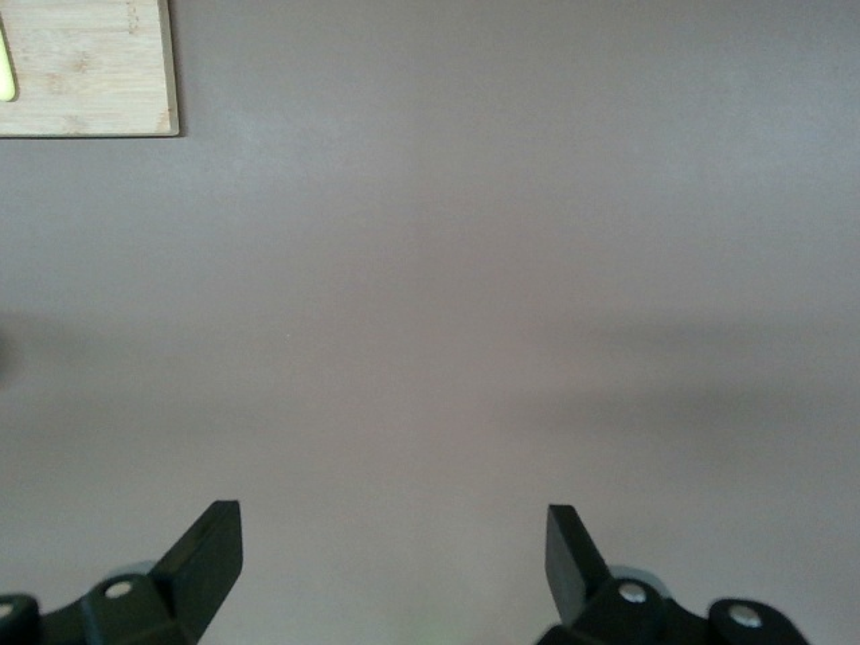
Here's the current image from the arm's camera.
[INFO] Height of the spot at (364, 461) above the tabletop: 0 mm
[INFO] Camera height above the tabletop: 529 mm
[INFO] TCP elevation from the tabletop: 382 mm
